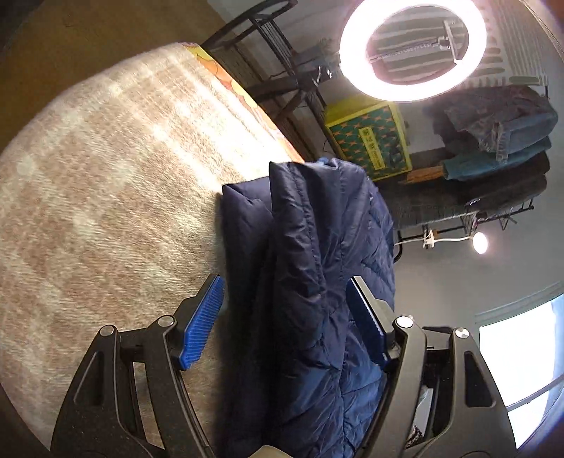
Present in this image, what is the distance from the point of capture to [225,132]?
212 millimetres

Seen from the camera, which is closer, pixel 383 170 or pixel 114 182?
pixel 114 182

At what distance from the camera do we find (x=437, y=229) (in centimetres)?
120.2

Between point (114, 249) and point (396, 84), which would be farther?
point (396, 84)

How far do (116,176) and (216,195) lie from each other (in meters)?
0.091

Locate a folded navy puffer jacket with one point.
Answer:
(317,246)

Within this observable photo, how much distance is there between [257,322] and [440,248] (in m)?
1.838

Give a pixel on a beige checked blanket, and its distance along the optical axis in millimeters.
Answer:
(105, 194), 104 millimeters

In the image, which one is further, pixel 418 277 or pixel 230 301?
pixel 418 277

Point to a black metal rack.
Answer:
(267, 46)

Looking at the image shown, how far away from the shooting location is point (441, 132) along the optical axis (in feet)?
2.409

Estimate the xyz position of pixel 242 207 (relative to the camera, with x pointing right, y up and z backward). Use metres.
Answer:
(-0.032, 0.013, -0.171)

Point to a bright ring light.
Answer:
(412, 53)

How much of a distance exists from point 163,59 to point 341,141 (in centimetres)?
71.6

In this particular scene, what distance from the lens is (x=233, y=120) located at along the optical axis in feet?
0.747

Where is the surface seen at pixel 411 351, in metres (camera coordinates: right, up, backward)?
(0.045, -0.045, -0.057)

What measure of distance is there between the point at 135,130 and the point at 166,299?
0.128 meters

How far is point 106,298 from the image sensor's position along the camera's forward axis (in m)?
0.092

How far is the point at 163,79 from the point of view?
0.498 ft

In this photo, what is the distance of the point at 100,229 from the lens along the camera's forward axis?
98 mm

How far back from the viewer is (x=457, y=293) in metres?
1.159
